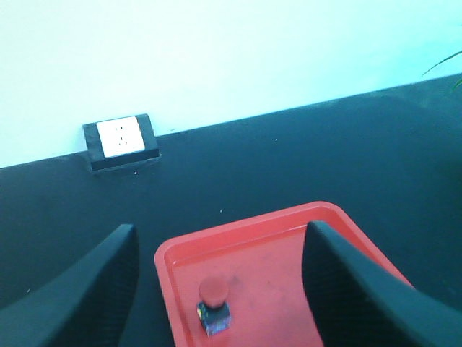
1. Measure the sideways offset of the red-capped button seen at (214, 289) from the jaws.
0.4in left
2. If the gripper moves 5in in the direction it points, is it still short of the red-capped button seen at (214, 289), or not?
yep
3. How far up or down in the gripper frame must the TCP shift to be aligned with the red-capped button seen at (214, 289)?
9.5in down
